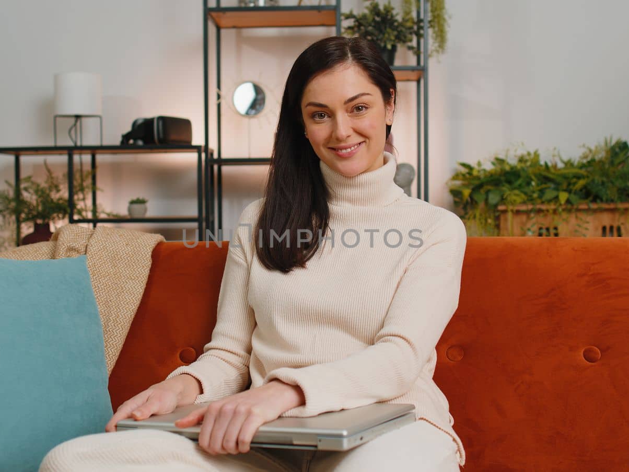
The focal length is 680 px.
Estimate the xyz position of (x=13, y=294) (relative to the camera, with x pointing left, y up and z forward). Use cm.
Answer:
(54, -10, 121)

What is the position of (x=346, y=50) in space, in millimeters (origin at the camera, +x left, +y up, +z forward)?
(-61, 358, 1307)

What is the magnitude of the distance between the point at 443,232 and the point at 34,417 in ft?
2.58

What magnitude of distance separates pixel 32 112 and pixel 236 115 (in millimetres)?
1183

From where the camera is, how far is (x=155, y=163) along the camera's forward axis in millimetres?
3916

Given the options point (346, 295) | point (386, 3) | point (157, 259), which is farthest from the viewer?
point (386, 3)

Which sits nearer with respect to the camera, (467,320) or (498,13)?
(467,320)

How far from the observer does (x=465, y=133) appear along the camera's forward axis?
149 inches

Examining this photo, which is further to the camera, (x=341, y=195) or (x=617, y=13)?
(x=617, y=13)

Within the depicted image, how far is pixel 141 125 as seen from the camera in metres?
3.51

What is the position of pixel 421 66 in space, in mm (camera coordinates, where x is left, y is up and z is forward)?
(-544, 865, 3453)

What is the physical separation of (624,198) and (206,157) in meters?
2.10

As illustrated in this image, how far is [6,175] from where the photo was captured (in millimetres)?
3952

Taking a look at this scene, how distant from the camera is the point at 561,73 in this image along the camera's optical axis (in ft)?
12.2

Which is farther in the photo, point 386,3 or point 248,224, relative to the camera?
point 386,3

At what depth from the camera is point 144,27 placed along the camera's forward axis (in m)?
3.82

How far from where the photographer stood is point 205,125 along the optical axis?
11.8 feet

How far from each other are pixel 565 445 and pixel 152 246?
99cm

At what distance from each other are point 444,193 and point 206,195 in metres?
1.34

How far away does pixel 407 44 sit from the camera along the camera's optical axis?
3679mm

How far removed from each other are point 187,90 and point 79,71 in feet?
2.00

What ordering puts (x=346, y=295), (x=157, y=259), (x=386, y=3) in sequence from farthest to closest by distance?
(x=386, y=3) > (x=157, y=259) > (x=346, y=295)

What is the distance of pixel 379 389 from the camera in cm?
105
